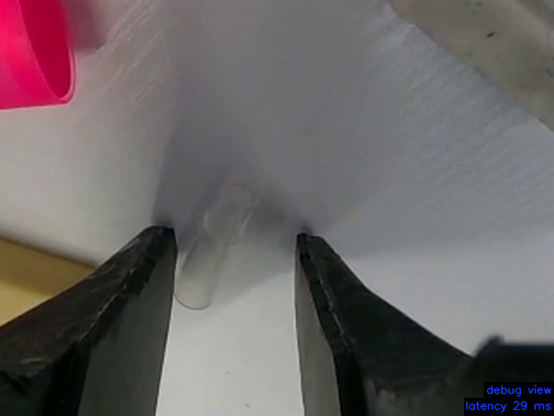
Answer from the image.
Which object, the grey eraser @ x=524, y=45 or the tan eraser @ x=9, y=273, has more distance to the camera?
tan eraser
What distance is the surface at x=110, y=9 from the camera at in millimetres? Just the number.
112
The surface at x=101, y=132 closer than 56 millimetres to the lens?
No
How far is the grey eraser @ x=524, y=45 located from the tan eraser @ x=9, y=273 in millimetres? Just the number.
111
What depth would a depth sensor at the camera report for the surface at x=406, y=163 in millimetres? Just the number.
136
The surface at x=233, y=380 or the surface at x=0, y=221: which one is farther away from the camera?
surface at x=233, y=380
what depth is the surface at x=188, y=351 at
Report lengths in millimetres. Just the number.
178
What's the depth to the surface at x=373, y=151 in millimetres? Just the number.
134
